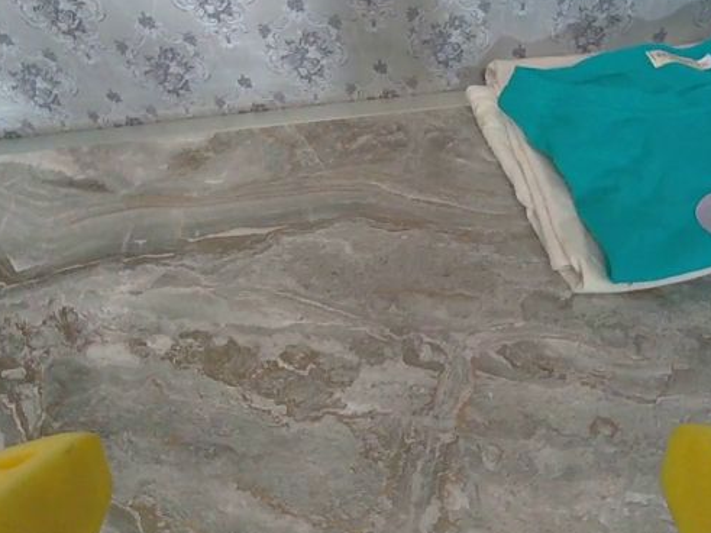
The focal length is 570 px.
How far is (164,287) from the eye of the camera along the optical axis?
388mm

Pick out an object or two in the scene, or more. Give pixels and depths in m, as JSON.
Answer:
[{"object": "teal t-shirt", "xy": [668, 170], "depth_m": 0.336}, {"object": "white cloth", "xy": [532, 177], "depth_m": 0.382}]

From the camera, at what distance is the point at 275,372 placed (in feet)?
1.124

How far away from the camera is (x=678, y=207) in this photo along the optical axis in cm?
32.3

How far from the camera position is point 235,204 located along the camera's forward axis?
42.2 centimetres

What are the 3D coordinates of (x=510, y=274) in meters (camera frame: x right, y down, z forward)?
(0.099, 0.005, 0.358)

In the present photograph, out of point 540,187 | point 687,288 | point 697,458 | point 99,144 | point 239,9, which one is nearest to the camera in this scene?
point 697,458

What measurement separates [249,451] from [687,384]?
244 millimetres

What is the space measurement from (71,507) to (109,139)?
452 mm

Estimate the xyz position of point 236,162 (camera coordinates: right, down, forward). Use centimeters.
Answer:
(-9.3, -8.2, 44.6)

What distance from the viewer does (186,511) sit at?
0.305 m

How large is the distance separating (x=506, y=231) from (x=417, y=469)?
0.166 meters

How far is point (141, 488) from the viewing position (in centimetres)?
31.5

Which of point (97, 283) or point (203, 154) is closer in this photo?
point (97, 283)

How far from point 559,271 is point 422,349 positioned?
3.96 inches

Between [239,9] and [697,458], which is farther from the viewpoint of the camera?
[239,9]

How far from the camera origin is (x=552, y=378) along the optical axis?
1.041 ft

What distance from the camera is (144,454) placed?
32.5 cm
